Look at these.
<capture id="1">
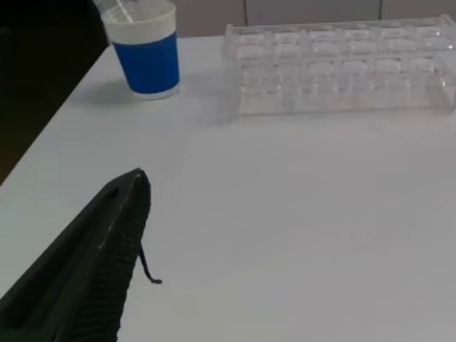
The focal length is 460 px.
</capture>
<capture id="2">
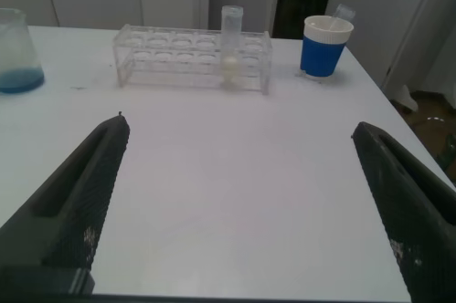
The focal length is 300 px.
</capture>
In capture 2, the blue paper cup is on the right.
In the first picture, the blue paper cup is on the left.
